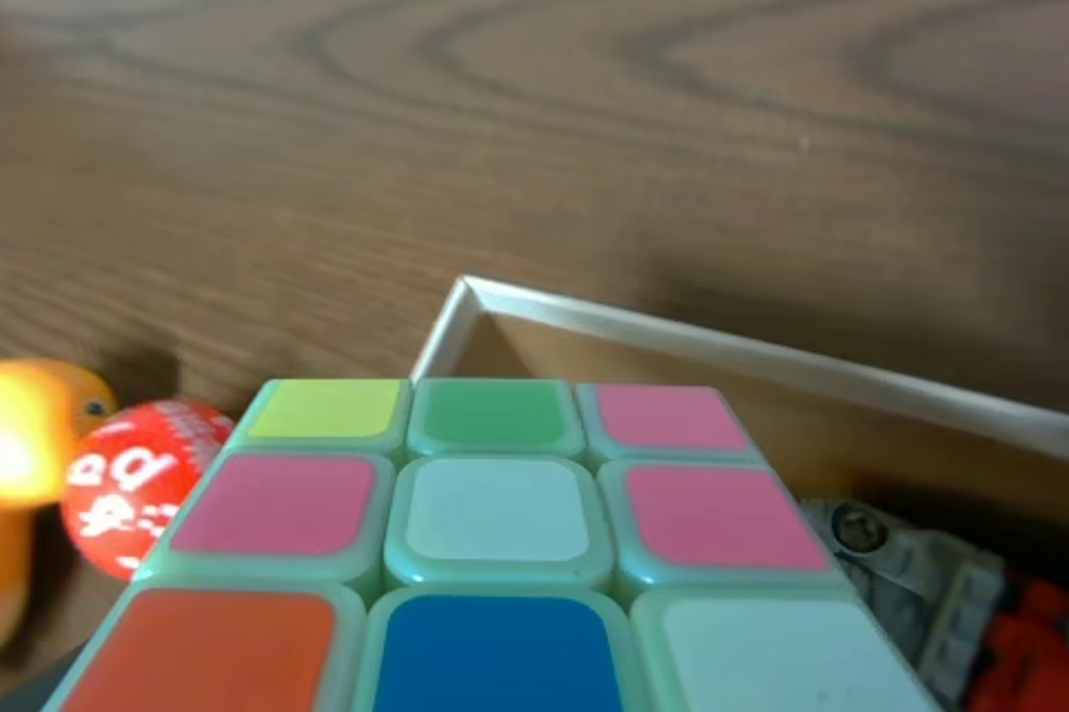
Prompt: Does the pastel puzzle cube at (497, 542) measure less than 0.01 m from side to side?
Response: No

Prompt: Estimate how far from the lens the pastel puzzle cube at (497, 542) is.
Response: 7.3 cm

